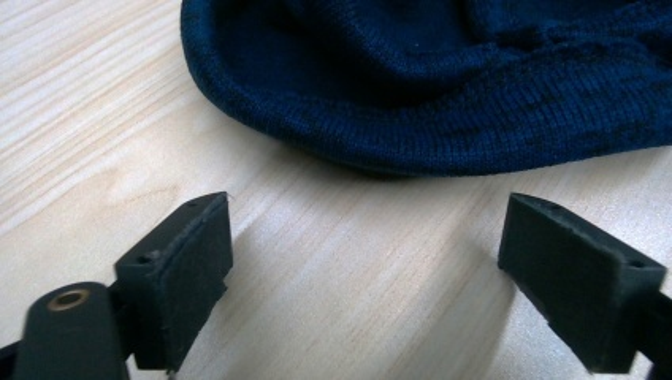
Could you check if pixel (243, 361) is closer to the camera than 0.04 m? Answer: No.
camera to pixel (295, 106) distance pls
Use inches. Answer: 3.7
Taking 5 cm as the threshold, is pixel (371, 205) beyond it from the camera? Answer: Yes.
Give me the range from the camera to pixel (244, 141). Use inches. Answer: 4.9
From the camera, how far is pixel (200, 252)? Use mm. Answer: 74
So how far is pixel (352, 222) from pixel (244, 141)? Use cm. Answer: 4.9
